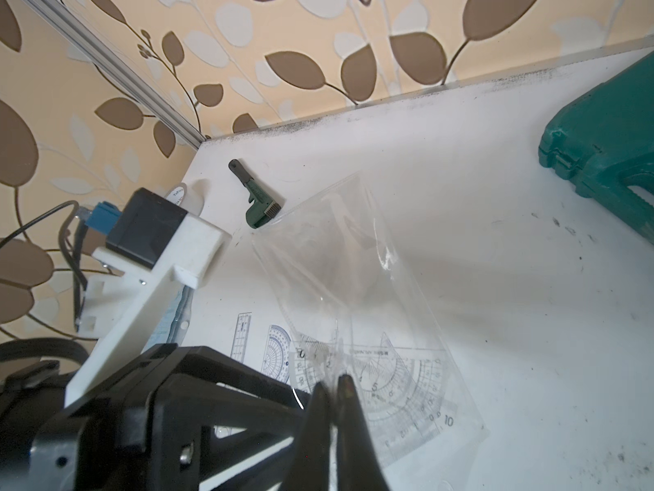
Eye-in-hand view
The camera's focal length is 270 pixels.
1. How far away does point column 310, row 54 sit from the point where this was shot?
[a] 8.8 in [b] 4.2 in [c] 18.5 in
[c]
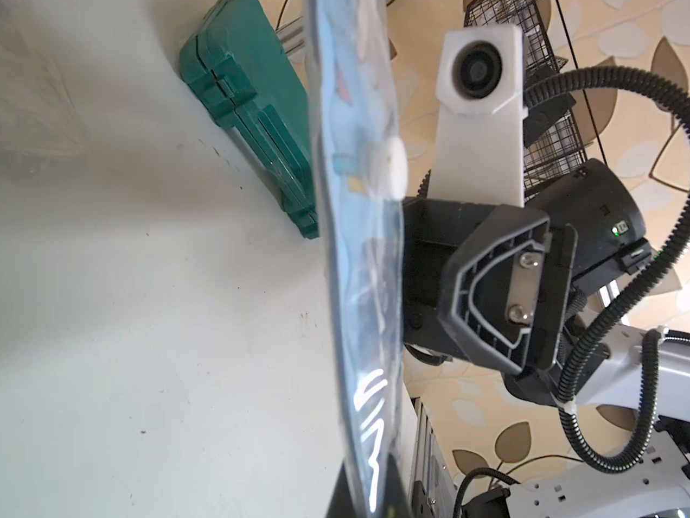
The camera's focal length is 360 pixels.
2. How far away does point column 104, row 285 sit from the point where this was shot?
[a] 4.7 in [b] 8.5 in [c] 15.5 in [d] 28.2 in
[b]
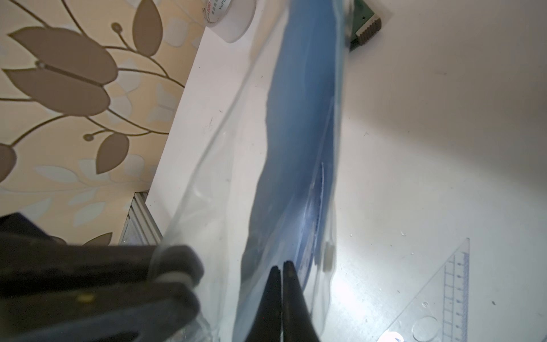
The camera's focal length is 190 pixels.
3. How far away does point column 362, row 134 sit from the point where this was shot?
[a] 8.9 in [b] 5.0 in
[a]
